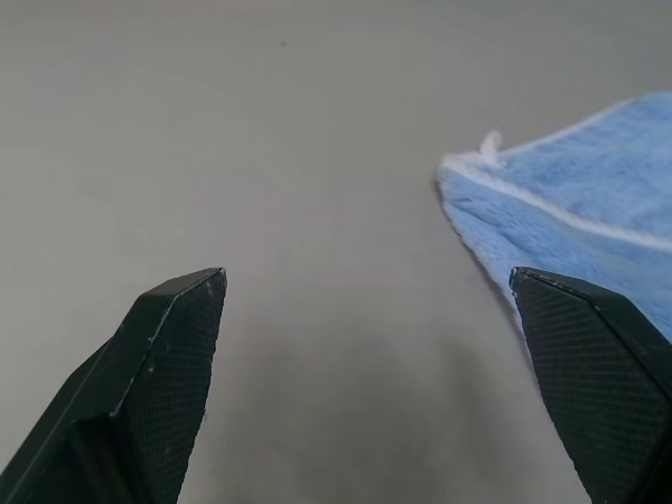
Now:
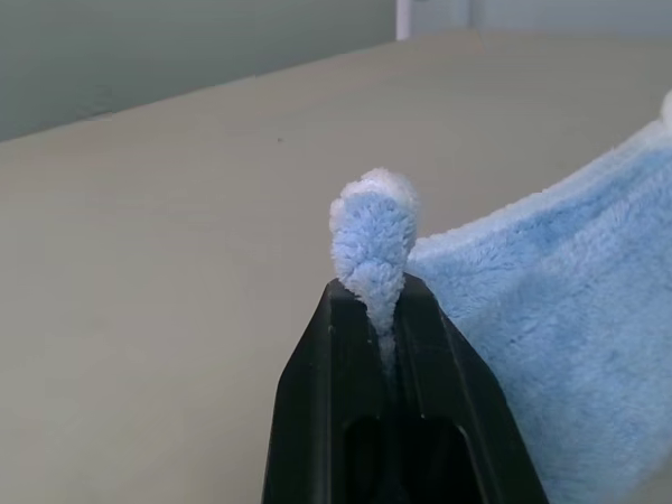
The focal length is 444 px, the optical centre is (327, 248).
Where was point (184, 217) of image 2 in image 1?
[165, 105]
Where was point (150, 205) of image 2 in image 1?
[130, 87]
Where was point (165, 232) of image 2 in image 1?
[145, 116]
